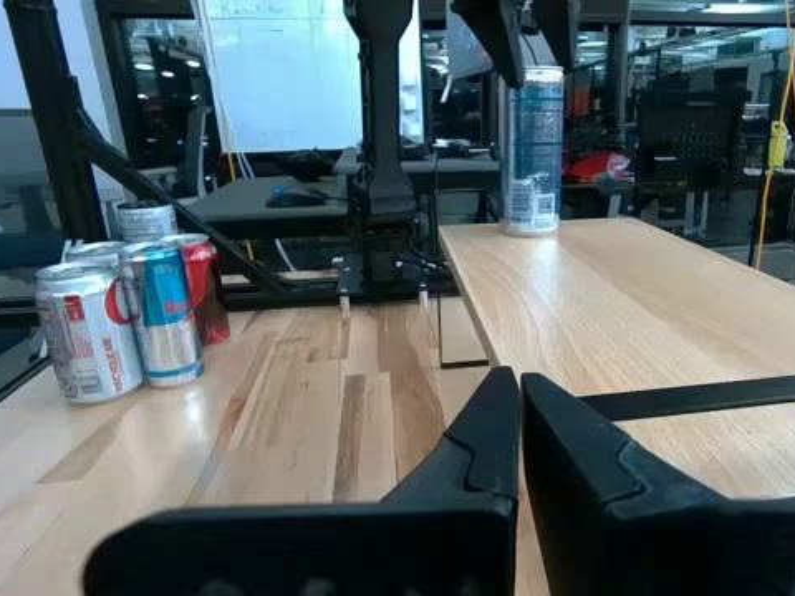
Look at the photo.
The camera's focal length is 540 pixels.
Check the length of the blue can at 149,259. Roughly 14.0cm at its longest.
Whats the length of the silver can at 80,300 It comes to about 12.6cm.
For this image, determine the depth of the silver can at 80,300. Estimated at 45.4cm.
